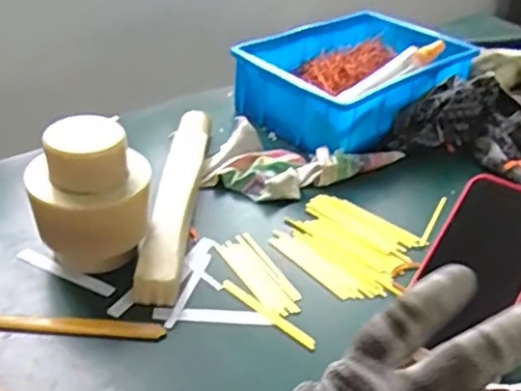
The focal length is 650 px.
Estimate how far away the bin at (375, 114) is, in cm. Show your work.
Endpoints: (234, 111), (479, 53)
Actual size ~ 33.9 cm
Size in pixels = sqrt((479 - 234)**2 + (111 - 53)**2) = 252 px
Depth = focal length * actual size / size in pixels = 650 * 33.9 / 252 = 87.4 cm
